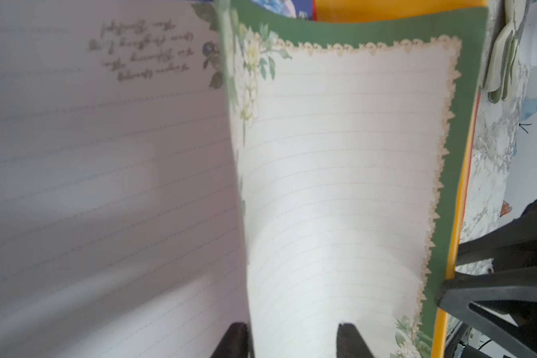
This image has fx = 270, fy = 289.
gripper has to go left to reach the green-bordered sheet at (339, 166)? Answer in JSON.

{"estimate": false}

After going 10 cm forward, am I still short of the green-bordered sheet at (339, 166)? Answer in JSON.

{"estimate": false}

